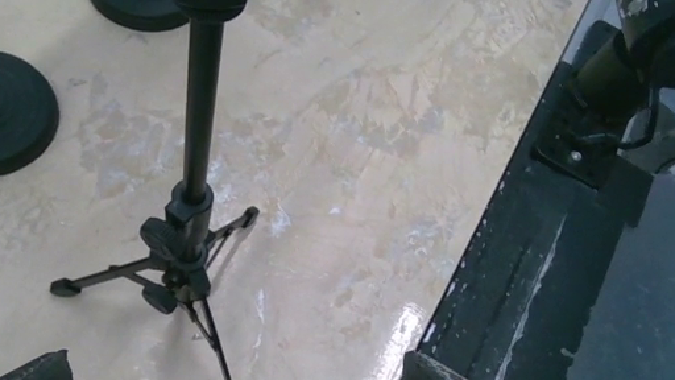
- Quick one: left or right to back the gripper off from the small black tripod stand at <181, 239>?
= right
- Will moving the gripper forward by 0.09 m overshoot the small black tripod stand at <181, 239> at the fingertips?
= no
